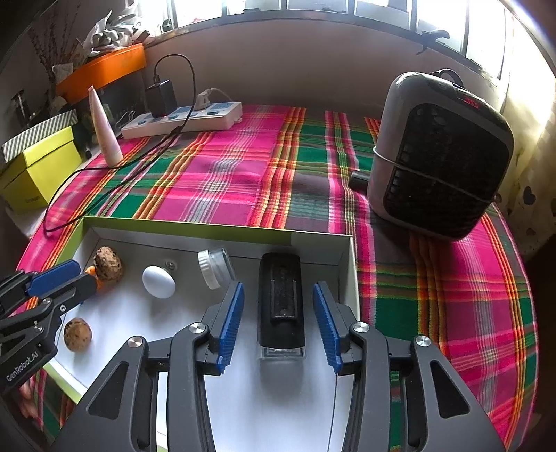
> Depth to point (271, 295), please. In mm, please. Leave out the unit.
116
> Depth to point (235, 117), please. In mm, please. Leave out the unit.
314
> Depth to point (214, 174), please. In mm, please. Leave out the unit.
224
> Depth to point (435, 170), please. In mm, please. Leave out the unit.
116
> Depth to point (355, 137), please. In mm, please. Leave out the unit.
283
> Depth to point (419, 326), please. In mm, please. Leave out the unit.
118
> Say the depth of point (415, 103). In mm, please. Leave out the unit.
96
